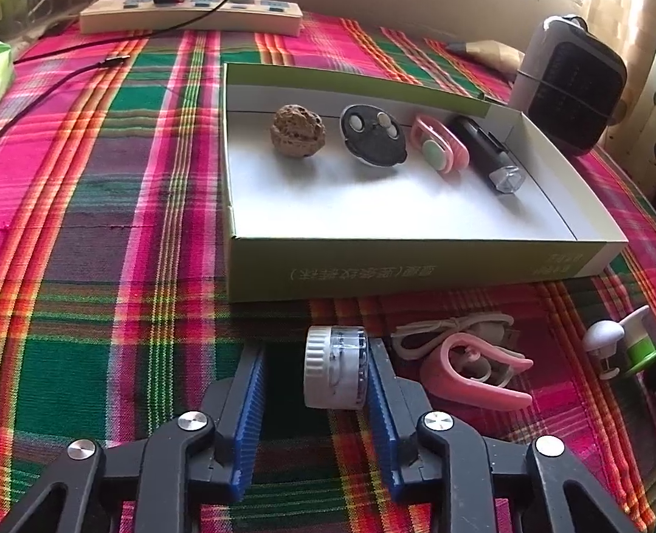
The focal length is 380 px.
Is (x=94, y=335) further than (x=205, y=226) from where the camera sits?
No

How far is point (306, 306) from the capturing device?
0.148 m

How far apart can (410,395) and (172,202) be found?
0.136 metres

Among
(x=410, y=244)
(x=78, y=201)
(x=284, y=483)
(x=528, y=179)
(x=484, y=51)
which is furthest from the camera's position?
(x=484, y=51)

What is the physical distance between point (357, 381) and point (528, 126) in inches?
10.50

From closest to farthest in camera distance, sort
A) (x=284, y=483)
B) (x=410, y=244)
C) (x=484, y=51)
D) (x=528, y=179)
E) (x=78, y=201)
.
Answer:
(x=284, y=483)
(x=410, y=244)
(x=78, y=201)
(x=528, y=179)
(x=484, y=51)

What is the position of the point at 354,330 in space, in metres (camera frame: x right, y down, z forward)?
(0.009, 0.021, 0.119)

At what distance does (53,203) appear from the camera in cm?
14.7

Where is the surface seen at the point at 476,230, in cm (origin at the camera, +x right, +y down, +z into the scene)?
(8.6, -2.1, 20.5)

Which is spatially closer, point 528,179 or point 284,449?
point 284,449

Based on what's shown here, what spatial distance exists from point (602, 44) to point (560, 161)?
0.169 m

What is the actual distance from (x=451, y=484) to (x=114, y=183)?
187 millimetres

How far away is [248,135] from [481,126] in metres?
0.188

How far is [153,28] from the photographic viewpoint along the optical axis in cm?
31.2

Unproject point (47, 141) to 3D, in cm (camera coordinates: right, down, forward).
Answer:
(-17.0, -7.5, 17.2)

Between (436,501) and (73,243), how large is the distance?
16.4 cm

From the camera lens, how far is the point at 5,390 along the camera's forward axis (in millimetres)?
92

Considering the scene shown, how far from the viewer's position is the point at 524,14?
52.2 centimetres

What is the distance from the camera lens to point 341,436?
119mm

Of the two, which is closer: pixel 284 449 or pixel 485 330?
pixel 284 449

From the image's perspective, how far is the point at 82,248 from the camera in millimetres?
137

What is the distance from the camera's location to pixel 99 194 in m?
0.158

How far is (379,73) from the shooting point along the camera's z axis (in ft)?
1.100
